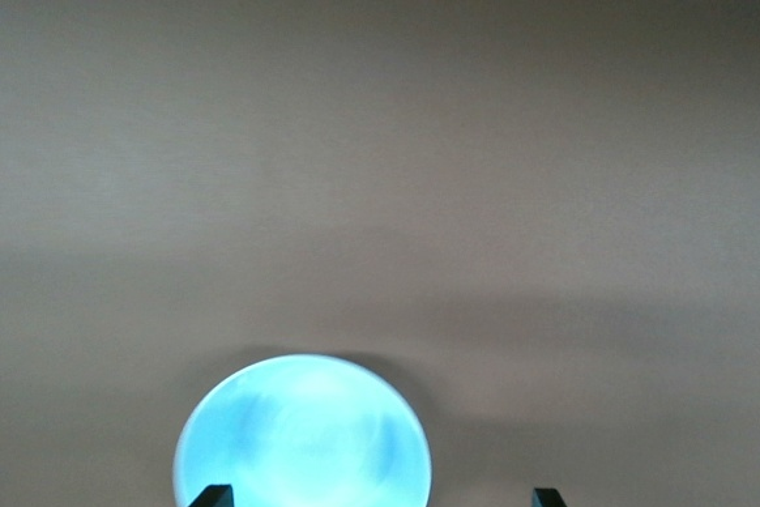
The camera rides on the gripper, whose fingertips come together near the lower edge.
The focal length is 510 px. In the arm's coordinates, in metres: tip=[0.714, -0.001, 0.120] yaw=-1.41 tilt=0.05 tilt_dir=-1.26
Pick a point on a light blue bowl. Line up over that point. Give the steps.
Light blue bowl: at (320, 450)
Going straight down, the gripper lands at: (390, 408)
Error right in the picture ≈ -0.039 m
Error up in the picture ≈ -0.026 m
Picture right, in the arm's axes = (cos(yaw), sin(yaw)) = (cos(-1.41), sin(-1.41)) = (0.160, -0.987)
Picture up, in the arm's axes = (-sin(yaw), cos(yaw)) = (0.987, 0.160)
Move = error right * picture right + error up * picture up = -0.039 * (0.160, -0.987) + (-0.026) * (0.987, 0.160) = (-0.032, 0.034) m
New position = tip + move = (0.714, -0.001) + (-0.032, 0.034) = (0.682, 0.033) m
Distance to move = sqrt((-0.032)^2 + 0.034^2) = 0.047 m
Lined up to begin with (within 0.02 m)? 0.047 >= 0.02, so no
